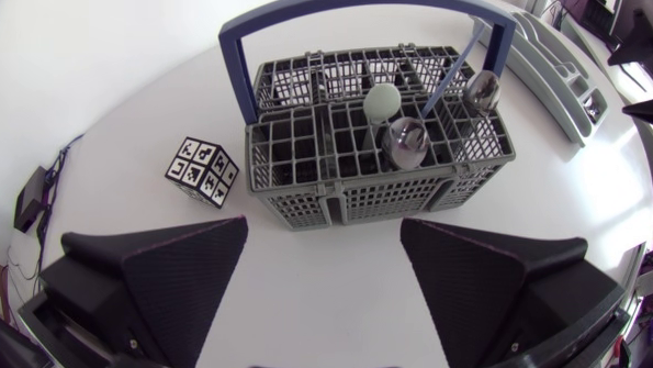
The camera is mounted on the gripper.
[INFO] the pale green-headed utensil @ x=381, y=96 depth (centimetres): 14.2
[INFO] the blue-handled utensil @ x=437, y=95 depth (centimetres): 17.4
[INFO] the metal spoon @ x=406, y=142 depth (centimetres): 14.9
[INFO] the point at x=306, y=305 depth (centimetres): 24.2
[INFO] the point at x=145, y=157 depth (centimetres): 34.8
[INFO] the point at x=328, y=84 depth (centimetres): 21.0
